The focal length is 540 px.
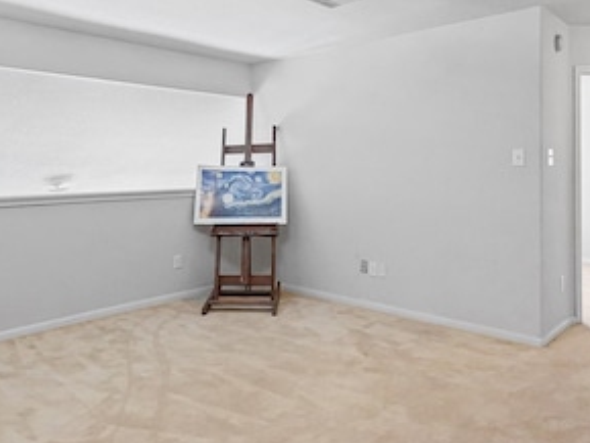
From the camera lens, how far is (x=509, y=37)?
12.3ft

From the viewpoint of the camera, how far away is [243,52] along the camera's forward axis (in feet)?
16.5

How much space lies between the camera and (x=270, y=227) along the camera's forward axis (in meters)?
5.03

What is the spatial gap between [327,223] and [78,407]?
275 cm

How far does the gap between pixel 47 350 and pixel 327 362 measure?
6.20 feet

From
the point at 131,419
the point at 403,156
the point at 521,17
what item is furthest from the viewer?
the point at 403,156

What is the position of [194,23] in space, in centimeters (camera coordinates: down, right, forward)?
(-154, -77, 401)

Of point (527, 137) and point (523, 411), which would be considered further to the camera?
point (527, 137)

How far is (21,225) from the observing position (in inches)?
159

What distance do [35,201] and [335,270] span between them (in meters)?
2.59

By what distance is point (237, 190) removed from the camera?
510cm

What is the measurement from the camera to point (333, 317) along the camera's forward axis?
454 centimetres

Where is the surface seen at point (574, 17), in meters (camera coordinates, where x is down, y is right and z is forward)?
(-1.55, 2.10, 3.95)

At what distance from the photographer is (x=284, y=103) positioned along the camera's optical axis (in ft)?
17.6

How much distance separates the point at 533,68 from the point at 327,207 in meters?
2.14

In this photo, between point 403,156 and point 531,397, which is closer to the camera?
point 531,397

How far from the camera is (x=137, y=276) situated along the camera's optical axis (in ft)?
15.7

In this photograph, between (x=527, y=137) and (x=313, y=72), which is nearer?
(x=527, y=137)

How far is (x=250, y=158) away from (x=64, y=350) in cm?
239

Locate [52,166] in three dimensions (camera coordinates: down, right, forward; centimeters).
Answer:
(-49, -203, 447)

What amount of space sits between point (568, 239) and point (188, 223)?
326cm

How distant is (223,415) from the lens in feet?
9.31

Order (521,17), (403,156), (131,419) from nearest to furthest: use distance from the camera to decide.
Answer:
1. (131,419)
2. (521,17)
3. (403,156)
